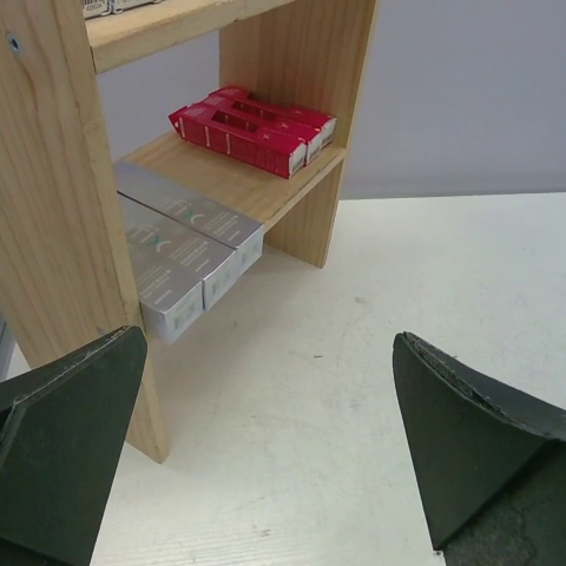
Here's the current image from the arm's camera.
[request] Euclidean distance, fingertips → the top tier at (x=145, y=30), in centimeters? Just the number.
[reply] 18.1
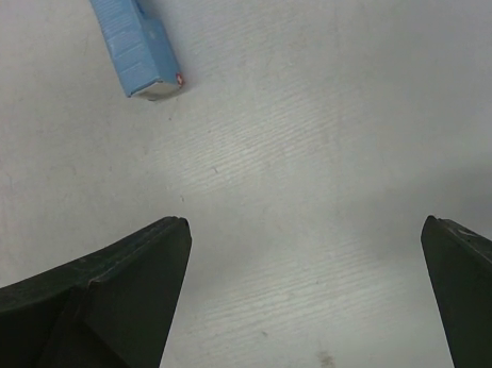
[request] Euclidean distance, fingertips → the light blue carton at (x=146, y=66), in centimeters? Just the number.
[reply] 22.3
